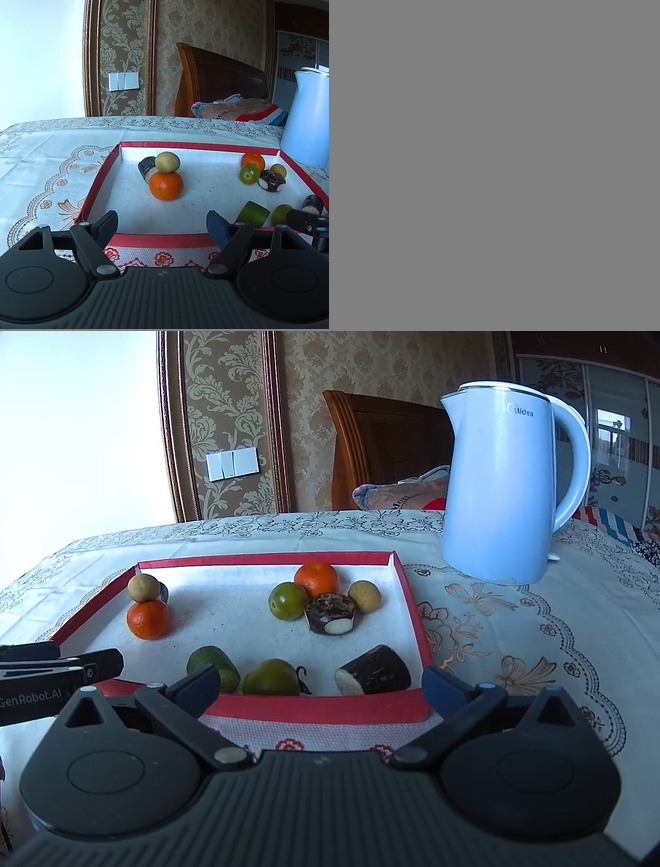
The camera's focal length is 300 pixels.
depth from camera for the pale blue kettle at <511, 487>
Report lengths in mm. 275 millimeters
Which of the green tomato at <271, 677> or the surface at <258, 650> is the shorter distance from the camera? the green tomato at <271, 677>
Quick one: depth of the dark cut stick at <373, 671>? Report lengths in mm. 170 millimeters
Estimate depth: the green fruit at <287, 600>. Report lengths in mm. 260 millimeters
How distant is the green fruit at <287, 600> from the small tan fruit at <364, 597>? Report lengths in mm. 65 millimeters
